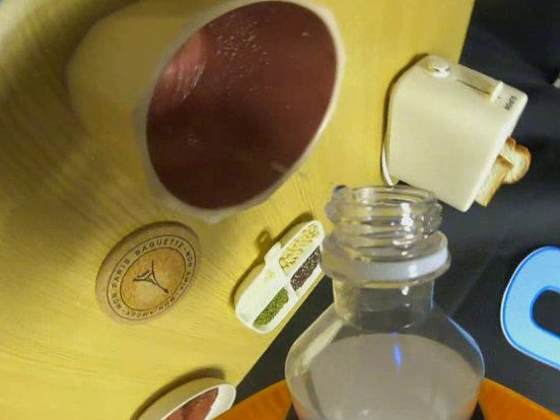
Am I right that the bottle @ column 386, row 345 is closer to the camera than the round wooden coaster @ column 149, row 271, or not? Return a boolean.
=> True
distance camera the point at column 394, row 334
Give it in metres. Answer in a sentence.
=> The point at column 394, row 334 lies at roughly 0.081m from the camera.
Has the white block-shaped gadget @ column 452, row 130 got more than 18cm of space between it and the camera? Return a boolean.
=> True
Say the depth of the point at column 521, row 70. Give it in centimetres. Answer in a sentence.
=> Looking through the camera, the point at column 521, row 70 is about 71.4cm away.
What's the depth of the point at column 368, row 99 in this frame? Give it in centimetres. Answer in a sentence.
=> In this image, the depth of the point at column 368, row 99 is roughly 37.5cm.
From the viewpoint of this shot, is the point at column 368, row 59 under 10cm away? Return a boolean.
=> False
